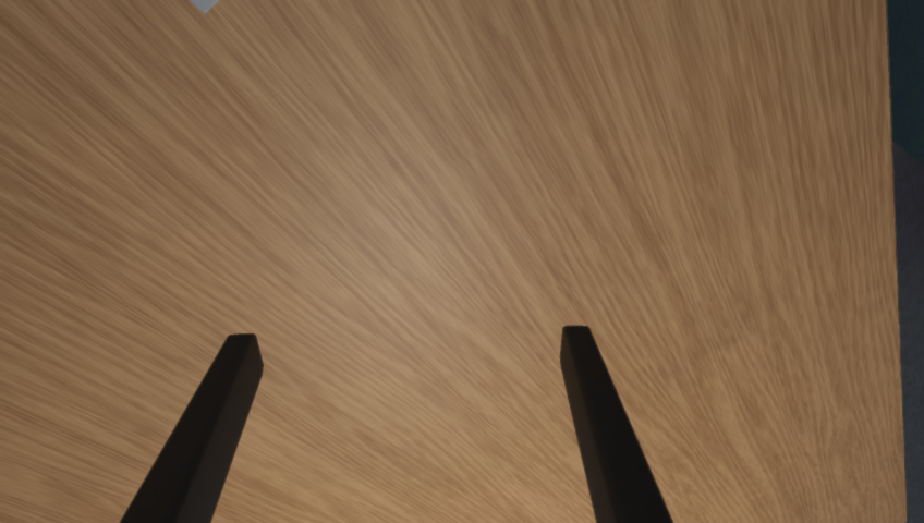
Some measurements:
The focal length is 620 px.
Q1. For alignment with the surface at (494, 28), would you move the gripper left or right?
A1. right

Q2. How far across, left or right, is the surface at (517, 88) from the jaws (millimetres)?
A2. right 39 mm

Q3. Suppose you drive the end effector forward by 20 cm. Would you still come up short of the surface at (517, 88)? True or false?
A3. false

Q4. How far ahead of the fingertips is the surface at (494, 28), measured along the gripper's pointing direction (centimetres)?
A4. 14.7 cm

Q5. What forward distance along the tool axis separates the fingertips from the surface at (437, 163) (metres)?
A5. 0.155 m

